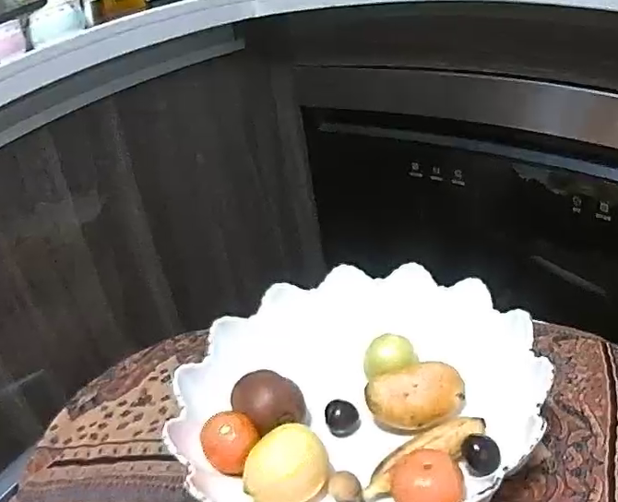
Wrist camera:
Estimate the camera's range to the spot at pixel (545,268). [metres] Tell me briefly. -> About 0.559 m.
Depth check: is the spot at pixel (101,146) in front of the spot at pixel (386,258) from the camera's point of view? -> yes
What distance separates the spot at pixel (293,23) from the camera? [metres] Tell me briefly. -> The camera is 0.658 m from the spot at pixel (293,23).
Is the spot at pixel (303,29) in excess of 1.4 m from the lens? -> no
